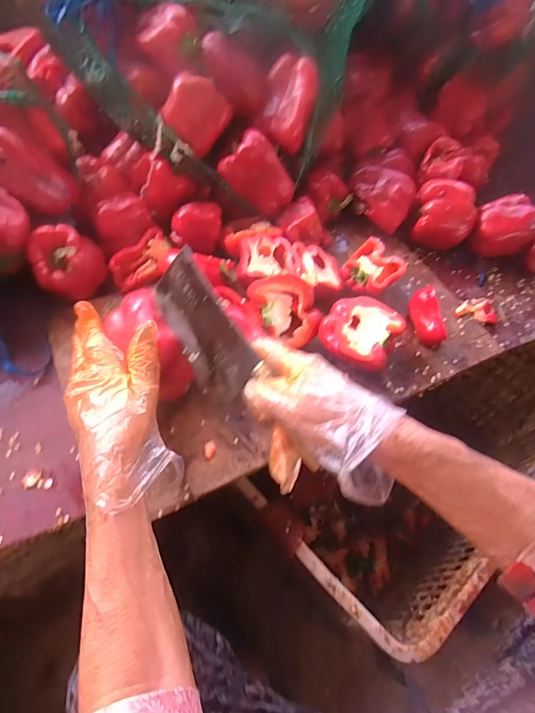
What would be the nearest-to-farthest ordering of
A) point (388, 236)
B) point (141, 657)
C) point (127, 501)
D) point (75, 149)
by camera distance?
point (141, 657) → point (127, 501) → point (75, 149) → point (388, 236)

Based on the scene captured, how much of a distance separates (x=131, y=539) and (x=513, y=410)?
2.377 ft

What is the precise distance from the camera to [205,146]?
0.560 m

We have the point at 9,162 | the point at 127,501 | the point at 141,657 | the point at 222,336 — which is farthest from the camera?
the point at 9,162

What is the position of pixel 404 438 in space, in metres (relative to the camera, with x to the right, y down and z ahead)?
(0.097, 0.058, 0.289)

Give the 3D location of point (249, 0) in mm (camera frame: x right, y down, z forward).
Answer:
(-25, -491, 562)

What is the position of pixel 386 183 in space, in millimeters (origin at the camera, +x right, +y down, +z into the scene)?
(182, -265, 623)

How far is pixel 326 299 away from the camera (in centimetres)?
55.4

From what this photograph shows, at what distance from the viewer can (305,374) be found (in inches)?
12.28

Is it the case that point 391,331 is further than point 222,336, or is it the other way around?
point 391,331

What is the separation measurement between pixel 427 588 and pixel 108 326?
53.3 cm

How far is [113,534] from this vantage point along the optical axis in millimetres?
291

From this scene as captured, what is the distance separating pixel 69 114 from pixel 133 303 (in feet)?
1.264

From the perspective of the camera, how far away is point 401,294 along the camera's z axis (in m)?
0.586

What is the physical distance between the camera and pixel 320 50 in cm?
56.6

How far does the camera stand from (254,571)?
0.712 meters

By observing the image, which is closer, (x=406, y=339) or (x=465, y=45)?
(x=406, y=339)

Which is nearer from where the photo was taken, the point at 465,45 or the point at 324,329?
the point at 324,329

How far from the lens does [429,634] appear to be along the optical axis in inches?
17.60

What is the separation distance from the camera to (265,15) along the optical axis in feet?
1.861

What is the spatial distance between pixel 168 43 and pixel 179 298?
36.8 centimetres

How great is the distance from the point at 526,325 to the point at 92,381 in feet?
1.918

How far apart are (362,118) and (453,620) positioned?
27.41 inches
